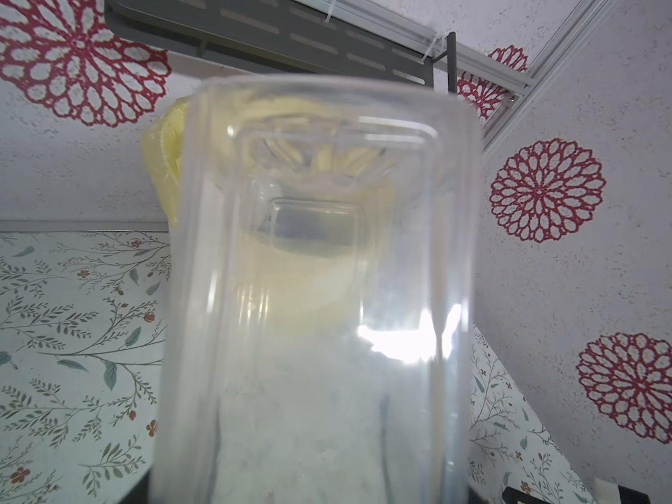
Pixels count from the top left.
> What distance is pixel (504, 294) from the camera at? No need to be exact. Use a full sentence.
Pixel (504, 294) sits 755 millimeters from the camera.
> I'd like to know how much farther pixel (418, 59) is than pixel (60, 22) from where the camera is. No need to be exact. Use a full sentence.
The additional distance from the camera to pixel (418, 59), beyond pixel (60, 22), is 194 millimeters.
> What distance separates pixel (60, 22) from pixel (330, 52)? No need to be exact. Use a full sentence.
The 3D distance between pixel (60, 22) and pixel (330, 52) comes to 335 millimeters.
> Estimate how far pixel (564, 108) lies from pixel (245, 59) in the physical scene. No need to be exact. Use a full sentence.
Pixel (564, 108) lies at a distance from pixel (245, 59) of about 654 millimeters.
> Is pixel (6, 332) nearer than 210 millimeters to the camera or not? True or false?
False.
> I need to know: is pixel (330, 52) over 600 millimeters from the camera? True or false?
False.
> Say which is more distant from the camera: pixel (564, 108) or pixel (245, 59). Use a full sentence.
Measured from the camera, the farther of pixel (564, 108) and pixel (245, 59) is pixel (564, 108).
